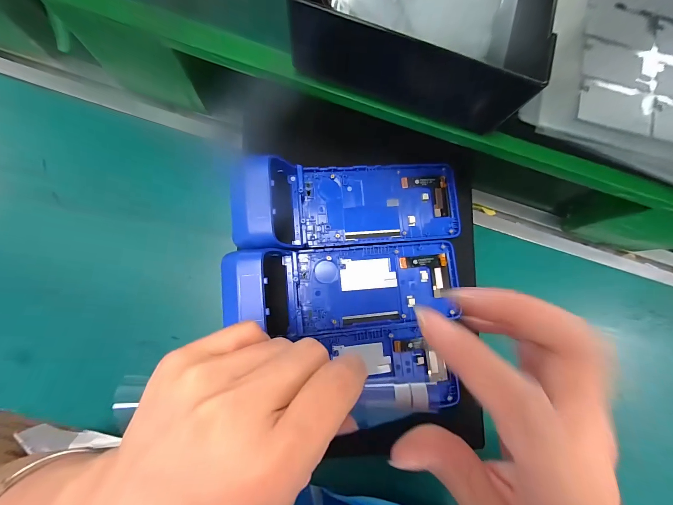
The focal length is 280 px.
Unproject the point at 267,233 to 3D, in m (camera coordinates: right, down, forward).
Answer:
(-0.057, -0.016, 0.235)

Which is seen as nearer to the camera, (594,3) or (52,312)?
(594,3)

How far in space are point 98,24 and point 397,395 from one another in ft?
1.108

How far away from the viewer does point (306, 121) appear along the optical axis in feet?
1.091

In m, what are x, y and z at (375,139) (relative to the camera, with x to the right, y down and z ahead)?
(0.048, -0.142, 0.357)

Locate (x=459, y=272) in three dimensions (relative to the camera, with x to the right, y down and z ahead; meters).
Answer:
(0.130, 0.021, 0.301)

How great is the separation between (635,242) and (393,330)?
289mm

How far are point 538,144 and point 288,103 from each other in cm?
24.3

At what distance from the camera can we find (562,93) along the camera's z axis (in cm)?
21.0

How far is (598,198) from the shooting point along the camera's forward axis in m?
0.309

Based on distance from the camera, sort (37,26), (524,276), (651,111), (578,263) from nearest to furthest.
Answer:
(651,111), (37,26), (578,263), (524,276)

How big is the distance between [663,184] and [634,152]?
44 mm

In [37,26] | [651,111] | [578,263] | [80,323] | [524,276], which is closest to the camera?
[651,111]

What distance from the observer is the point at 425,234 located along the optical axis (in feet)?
0.976

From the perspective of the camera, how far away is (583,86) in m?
0.211

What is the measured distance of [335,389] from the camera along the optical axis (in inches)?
4.25

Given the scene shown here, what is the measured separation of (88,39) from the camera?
0.781 feet

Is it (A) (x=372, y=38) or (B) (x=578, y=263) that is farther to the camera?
(B) (x=578, y=263)

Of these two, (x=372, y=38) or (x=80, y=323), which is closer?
(x=372, y=38)

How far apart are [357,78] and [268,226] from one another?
5.47 inches

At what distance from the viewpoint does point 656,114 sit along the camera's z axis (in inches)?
8.42

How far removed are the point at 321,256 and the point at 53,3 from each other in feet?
0.904

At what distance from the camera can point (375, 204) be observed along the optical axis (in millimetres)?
297
